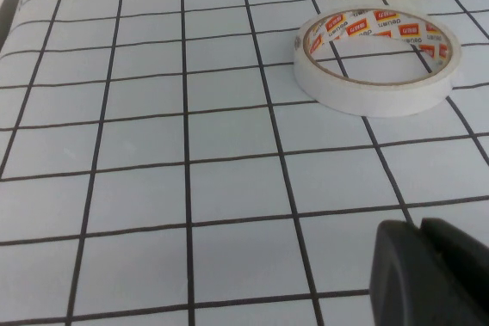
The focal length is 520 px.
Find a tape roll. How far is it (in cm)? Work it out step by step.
Position in the image: (344, 94)
Edge pixels: (295, 58), (458, 64)
Apparent size = √((458 − 295)² + (64 − 58)²) = 163 px
Physical size ≈ 9.7 cm
Depth = focal length × physical size ÷ apparent size = 520 × 9.7 ÷ 163 = 30.9 cm
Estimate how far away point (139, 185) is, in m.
0.282
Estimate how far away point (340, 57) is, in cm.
36.6
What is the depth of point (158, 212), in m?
0.266
